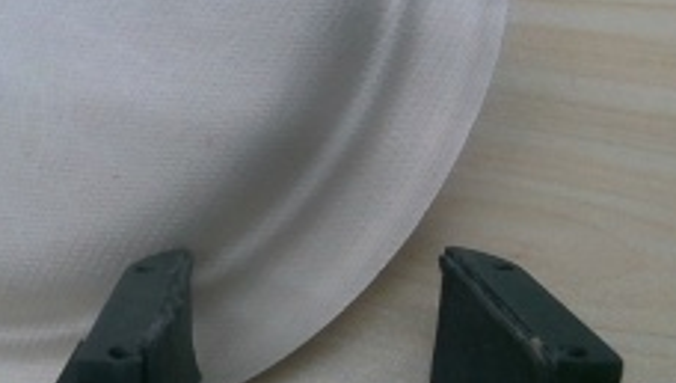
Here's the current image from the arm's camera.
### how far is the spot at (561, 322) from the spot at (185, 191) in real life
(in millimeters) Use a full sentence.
The vector from the spot at (185, 191) to the spot at (561, 322) has a length of 55mm.

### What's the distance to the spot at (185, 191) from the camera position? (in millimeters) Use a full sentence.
In this image, the depth of the spot at (185, 191) is roughly 97mm.

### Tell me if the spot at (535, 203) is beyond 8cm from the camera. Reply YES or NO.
YES

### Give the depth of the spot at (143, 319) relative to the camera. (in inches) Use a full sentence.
The distance between the lens and the spot at (143, 319) is 3in.

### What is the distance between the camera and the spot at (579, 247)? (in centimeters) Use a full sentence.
The spot at (579, 247) is at a depth of 13cm.

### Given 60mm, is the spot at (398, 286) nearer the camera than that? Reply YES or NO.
NO

